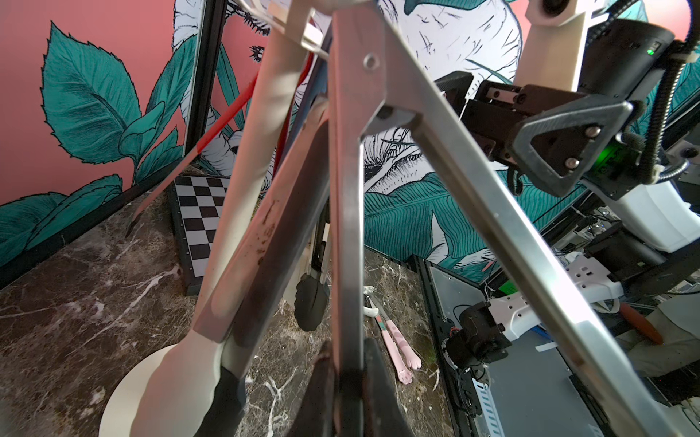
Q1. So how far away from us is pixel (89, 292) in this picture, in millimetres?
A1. I'd say 344mm.

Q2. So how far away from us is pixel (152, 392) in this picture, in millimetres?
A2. I'd say 137mm.

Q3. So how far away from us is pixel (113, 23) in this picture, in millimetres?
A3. I'd say 359mm.

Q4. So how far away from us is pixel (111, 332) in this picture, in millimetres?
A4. I'd say 326mm.

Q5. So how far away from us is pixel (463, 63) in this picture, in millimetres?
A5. I'd say 538mm.

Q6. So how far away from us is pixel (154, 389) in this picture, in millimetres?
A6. I'd say 137mm.

